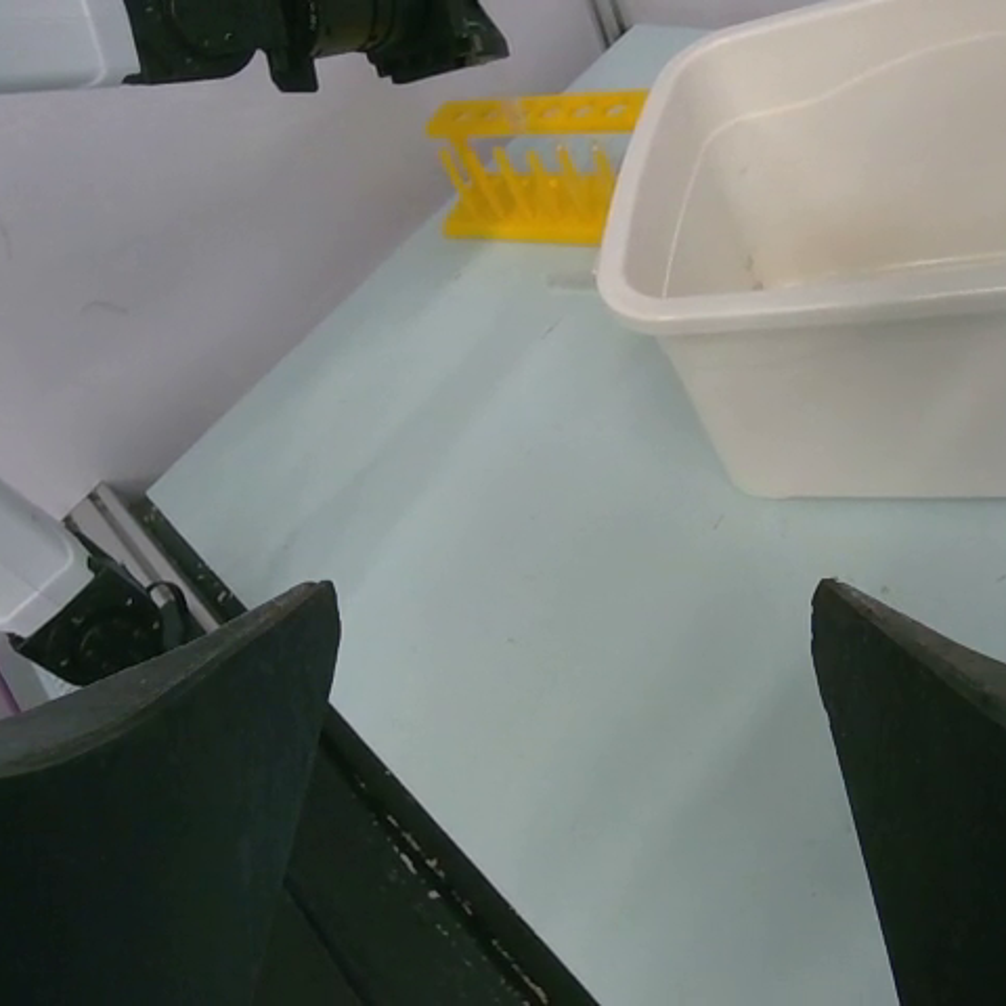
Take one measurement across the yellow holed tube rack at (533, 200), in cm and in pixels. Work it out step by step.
Actual size ≈ 11.3 cm
Edge pixels: (536, 98), (544, 240)
Size in the image = √((544 − 536)² + (240 − 98)²) = 142 px
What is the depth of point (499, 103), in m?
0.698
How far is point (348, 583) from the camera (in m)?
0.577
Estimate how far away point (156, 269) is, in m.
0.708
